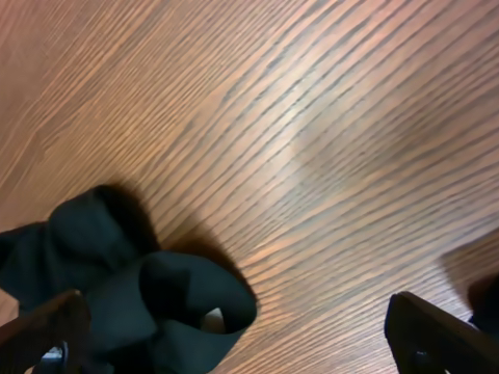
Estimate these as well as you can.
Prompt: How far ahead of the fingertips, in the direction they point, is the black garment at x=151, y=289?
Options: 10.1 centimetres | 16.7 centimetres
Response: 16.7 centimetres

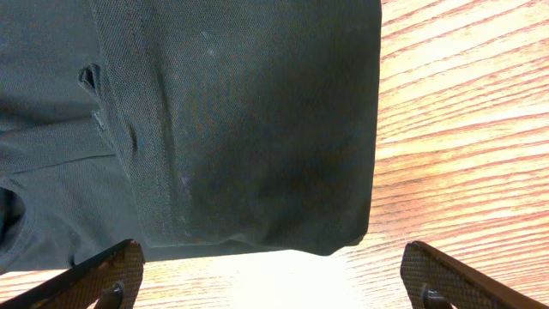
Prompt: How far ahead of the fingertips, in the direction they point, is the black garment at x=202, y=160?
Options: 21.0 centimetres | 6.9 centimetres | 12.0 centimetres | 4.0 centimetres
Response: 6.9 centimetres

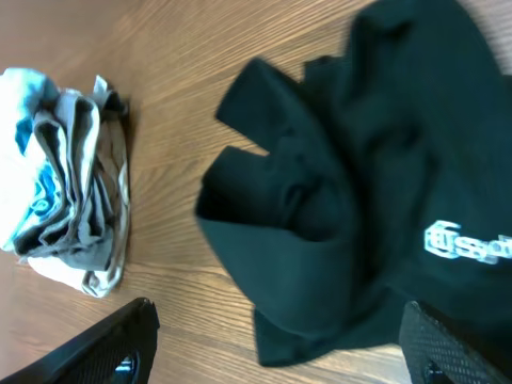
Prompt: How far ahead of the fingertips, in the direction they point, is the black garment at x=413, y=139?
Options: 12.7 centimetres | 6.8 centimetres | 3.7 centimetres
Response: 12.7 centimetres

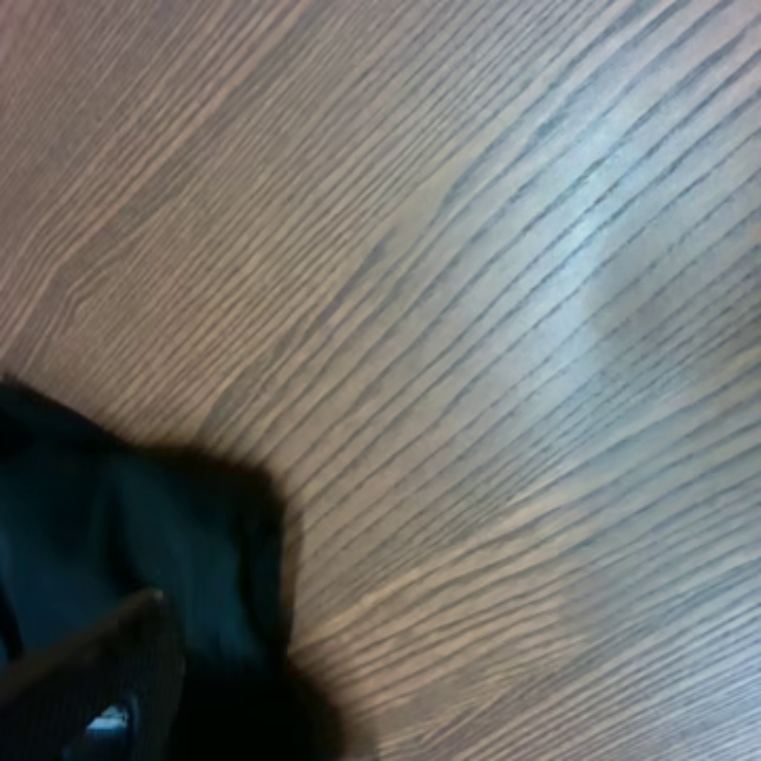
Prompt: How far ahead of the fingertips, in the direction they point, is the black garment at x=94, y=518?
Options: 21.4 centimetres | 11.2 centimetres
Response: 21.4 centimetres

